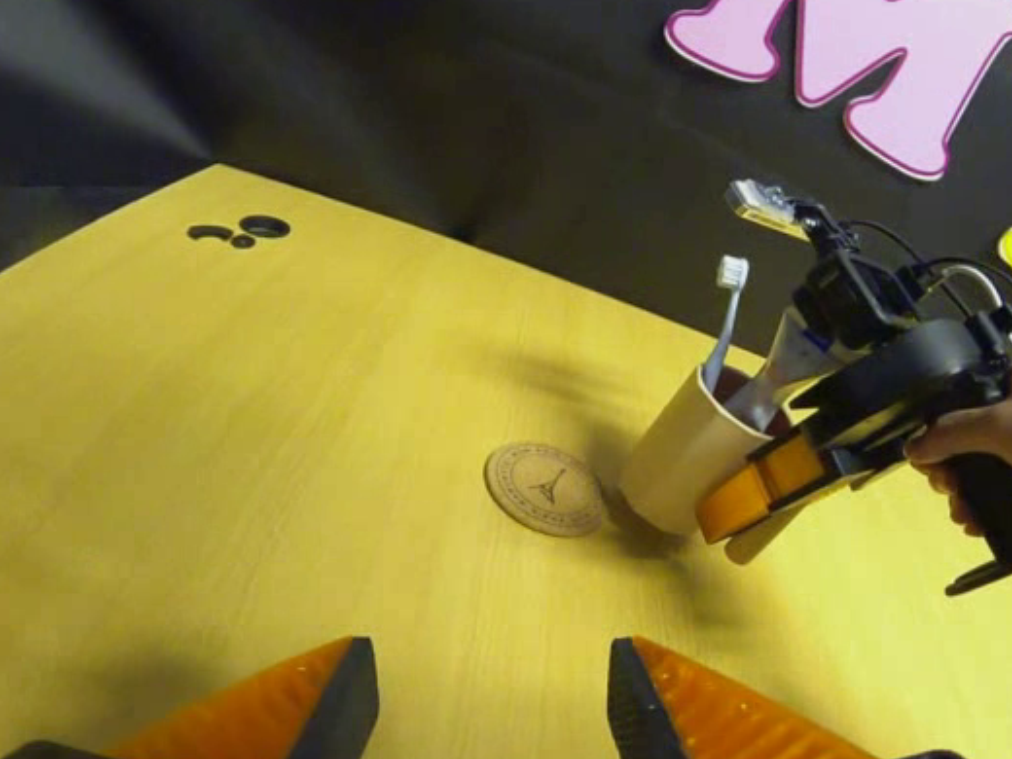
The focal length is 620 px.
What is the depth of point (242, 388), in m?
0.388
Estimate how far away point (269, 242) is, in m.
0.563
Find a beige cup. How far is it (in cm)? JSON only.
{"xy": [693, 450], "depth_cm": 34.6}
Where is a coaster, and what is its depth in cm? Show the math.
Pixel: (538, 479)
Edges: (485, 469), (604, 508)
Size in the image = √((604 - 485)² + (508 - 469)²) = 125 px
Physical size ≈ 8.7 cm
Distance from the camera = focal length · physical size / size in the image = 620 · 8.7 / 125 = 43.2 cm
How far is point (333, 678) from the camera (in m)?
0.124
